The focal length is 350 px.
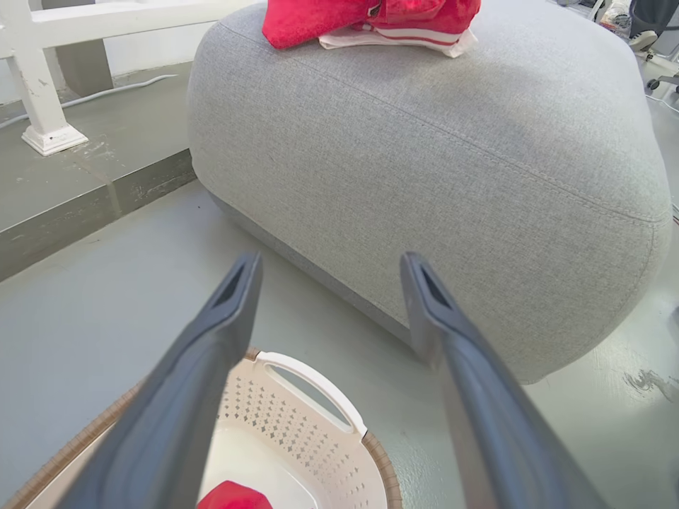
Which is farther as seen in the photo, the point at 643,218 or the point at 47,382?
the point at 47,382

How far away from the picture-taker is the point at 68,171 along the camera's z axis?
1.616ft

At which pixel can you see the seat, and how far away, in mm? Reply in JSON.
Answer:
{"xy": [432, 177], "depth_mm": 307}

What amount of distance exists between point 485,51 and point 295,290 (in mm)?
394

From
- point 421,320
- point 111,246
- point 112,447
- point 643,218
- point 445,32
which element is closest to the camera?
point 112,447

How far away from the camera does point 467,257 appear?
31.9cm

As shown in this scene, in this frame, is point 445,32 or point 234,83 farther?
point 234,83

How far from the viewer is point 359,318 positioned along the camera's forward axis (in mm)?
529

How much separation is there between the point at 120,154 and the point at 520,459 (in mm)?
656

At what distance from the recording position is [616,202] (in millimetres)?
279

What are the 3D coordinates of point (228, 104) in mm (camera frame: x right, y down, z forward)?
(-125, -169, 377)

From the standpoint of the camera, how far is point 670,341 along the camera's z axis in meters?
0.67

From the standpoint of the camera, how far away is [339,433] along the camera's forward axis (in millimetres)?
302

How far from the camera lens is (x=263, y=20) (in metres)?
0.36

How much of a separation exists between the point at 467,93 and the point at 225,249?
1.355ft

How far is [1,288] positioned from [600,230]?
0.68 meters

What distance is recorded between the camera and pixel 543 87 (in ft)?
1.13

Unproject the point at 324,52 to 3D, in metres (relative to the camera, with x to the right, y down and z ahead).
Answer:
(-0.015, -0.202, 0.335)
